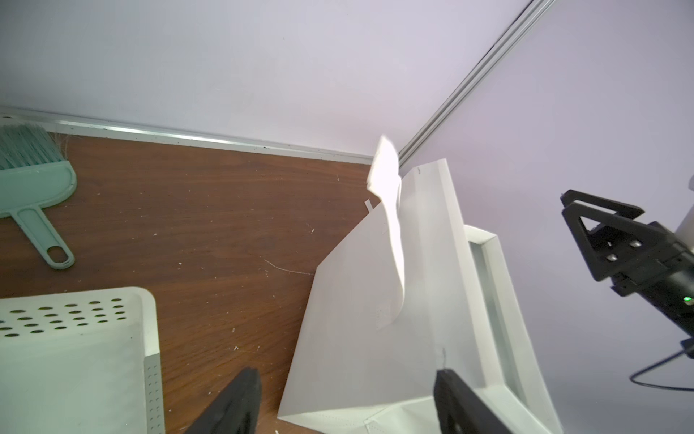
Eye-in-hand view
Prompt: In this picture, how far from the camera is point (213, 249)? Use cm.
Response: 38.4cm.

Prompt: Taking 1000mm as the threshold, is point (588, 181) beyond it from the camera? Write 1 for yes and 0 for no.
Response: 0

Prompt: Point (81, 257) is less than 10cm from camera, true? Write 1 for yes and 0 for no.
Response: 0

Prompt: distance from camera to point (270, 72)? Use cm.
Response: 45.1cm.

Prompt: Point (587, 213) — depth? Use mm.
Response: 265mm.

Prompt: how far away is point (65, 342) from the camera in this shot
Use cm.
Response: 25.3cm.

